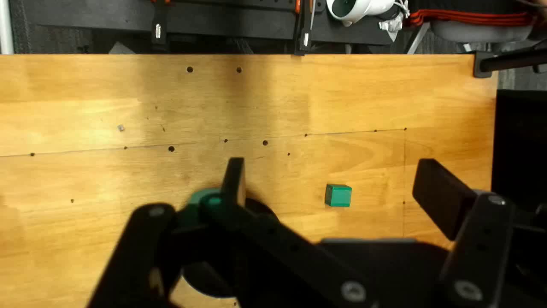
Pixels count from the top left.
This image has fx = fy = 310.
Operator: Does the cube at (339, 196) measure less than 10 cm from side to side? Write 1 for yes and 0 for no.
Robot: 1
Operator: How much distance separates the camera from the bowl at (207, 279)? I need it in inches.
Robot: 19.6 in from the camera.
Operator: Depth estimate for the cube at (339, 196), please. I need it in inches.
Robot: Roughly 24.8 in.
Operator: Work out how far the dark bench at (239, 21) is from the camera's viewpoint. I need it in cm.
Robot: I'd estimate 57.5 cm.
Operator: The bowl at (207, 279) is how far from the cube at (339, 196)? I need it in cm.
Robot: Just about 29.4 cm.
